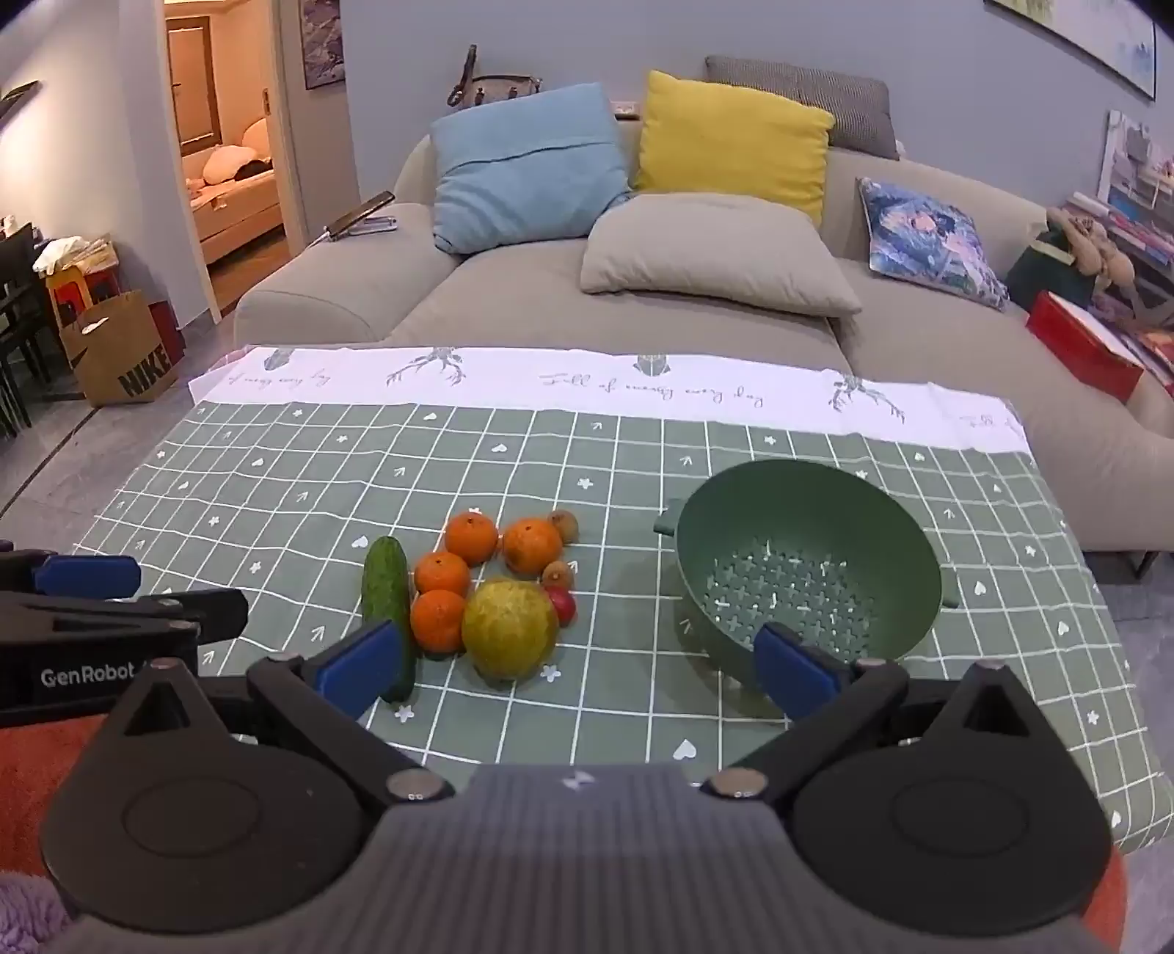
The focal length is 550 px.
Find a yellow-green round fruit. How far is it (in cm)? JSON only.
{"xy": [511, 621], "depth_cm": 34.0}
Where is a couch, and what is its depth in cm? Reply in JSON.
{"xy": [389, 289], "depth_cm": 89.5}
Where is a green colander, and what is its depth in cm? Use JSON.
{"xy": [800, 544], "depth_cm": 44.5}
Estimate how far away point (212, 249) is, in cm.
255.9
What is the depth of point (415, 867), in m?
0.04
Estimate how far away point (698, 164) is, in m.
1.03
